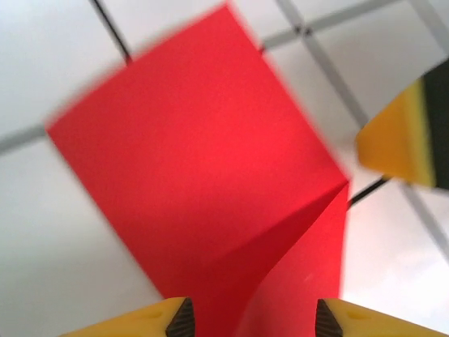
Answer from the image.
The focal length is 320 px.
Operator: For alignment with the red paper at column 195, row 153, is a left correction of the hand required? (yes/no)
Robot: Yes.
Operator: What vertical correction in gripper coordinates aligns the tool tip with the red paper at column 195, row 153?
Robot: Up: 0.9 inches.
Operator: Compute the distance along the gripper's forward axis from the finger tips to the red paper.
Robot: 3.0 inches.
